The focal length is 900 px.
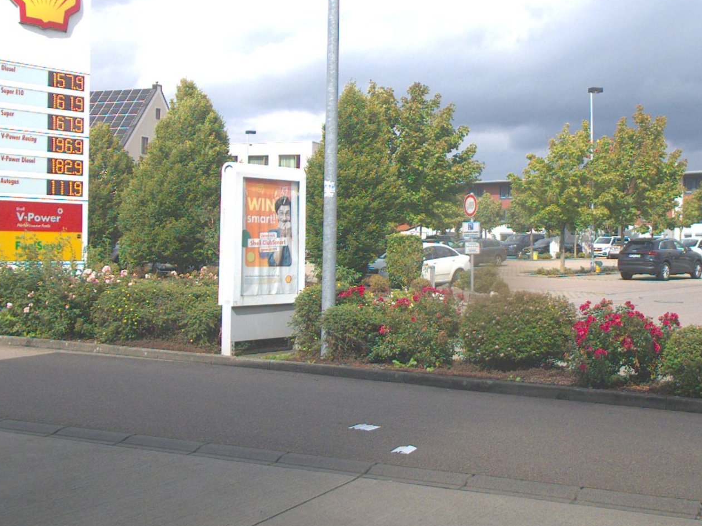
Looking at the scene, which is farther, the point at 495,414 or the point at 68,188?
the point at 68,188

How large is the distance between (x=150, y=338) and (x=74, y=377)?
275 cm

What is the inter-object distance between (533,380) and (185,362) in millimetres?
4866

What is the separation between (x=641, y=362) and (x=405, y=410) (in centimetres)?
261

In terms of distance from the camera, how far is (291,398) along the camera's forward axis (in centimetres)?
936

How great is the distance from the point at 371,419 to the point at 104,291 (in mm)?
7849

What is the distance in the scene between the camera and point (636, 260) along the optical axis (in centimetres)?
3511

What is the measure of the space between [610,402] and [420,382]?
2.24m

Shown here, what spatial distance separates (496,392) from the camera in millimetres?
9609

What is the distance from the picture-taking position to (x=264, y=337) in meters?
13.5

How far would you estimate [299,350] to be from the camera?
13832 millimetres

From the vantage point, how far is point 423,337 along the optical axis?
10.8 m

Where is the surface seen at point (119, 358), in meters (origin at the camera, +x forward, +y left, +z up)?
(12.74, 3.24, -1.27)

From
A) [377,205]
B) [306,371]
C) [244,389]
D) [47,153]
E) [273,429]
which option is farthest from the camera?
[377,205]

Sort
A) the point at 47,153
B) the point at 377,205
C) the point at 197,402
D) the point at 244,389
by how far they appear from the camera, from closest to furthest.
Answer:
1. the point at 197,402
2. the point at 244,389
3. the point at 47,153
4. the point at 377,205

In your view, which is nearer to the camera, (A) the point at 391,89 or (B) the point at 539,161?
(A) the point at 391,89

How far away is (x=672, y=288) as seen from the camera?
97.9 feet

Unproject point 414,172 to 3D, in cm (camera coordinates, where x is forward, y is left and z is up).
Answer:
(2958, -209, 287)

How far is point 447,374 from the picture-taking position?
10.1 metres

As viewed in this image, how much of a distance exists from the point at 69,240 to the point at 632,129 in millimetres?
32864

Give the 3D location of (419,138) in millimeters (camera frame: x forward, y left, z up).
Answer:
(30387, -2330, 4042)

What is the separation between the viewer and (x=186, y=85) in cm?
3411
